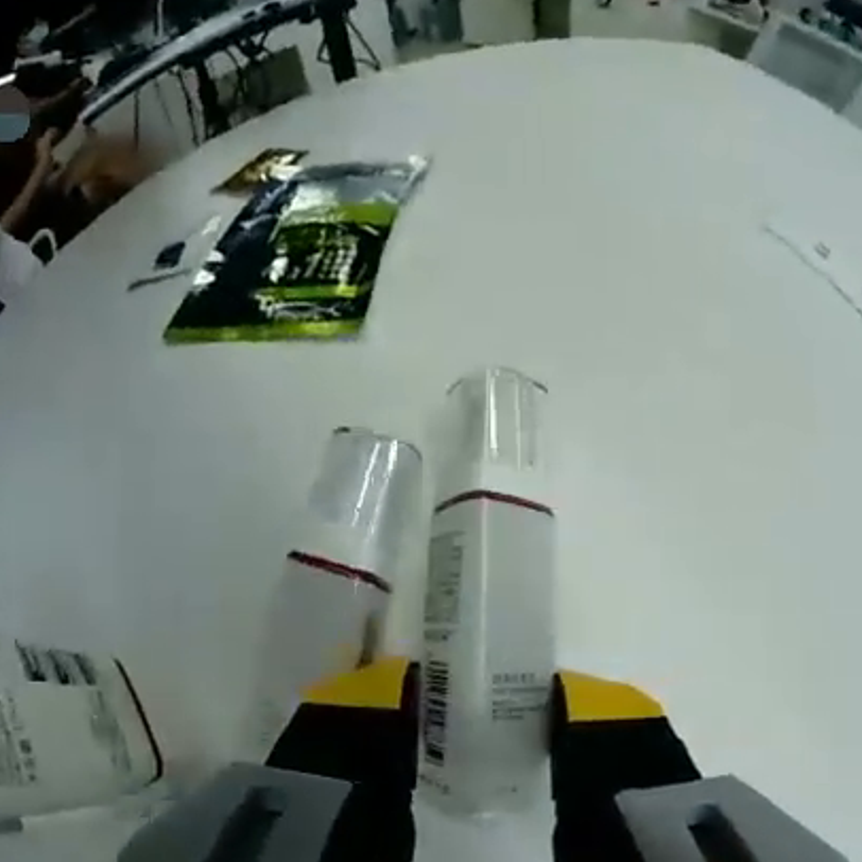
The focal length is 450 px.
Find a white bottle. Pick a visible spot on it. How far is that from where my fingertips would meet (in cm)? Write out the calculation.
Where the fingertips would meet: pixel (519, 647), depth ≈ 12.8 cm
White bottle: pixel (491, 548), depth ≈ 10.6 cm
Forward = object depth − fingertip depth = 10.6 − 12.8 = -2.2 cm
Right of the fingertips ≈ -0.9 cm
Down from the fingertips ≈ -3.5 cm
Straight-line distance = √(forward² + right² + down²) = √((-2.2)² + (-0.9)² + (-3.5)²) = 4.2 cm
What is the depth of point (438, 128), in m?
0.26
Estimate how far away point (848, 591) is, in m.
0.12
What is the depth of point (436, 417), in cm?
15.9
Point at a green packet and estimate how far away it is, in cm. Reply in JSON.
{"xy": [294, 268], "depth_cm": 19.4}
